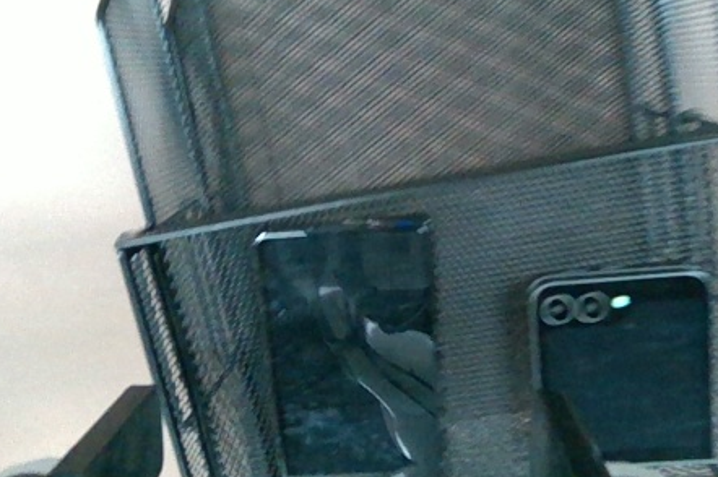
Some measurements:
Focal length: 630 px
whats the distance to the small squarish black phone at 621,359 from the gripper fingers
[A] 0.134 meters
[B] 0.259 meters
A
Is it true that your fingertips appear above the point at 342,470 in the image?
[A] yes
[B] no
A
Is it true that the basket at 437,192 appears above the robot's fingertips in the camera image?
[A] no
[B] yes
B
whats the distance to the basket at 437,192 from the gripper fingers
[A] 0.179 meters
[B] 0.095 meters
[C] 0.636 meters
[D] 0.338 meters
B
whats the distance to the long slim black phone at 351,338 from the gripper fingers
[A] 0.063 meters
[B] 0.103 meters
B
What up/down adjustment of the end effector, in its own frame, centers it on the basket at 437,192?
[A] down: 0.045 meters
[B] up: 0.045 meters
B
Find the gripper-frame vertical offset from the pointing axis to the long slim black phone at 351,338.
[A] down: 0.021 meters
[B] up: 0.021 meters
A
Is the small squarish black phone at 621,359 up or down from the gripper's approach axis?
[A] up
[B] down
B
